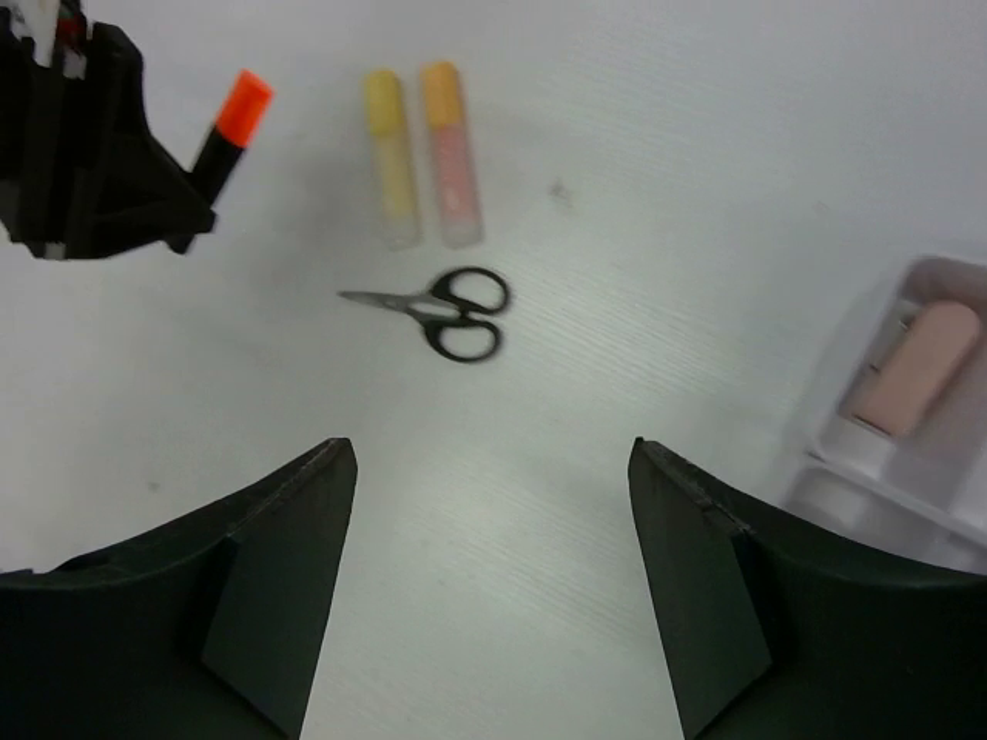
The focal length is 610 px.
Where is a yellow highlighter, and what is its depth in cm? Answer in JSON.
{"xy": [381, 85], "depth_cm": 38.9}
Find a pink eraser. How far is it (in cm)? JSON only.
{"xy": [922, 363], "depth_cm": 26.6}
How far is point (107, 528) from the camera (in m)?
0.454
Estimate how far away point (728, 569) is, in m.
0.085
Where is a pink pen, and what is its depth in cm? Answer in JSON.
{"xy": [440, 77], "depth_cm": 37.4}
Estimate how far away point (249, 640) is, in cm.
8.8
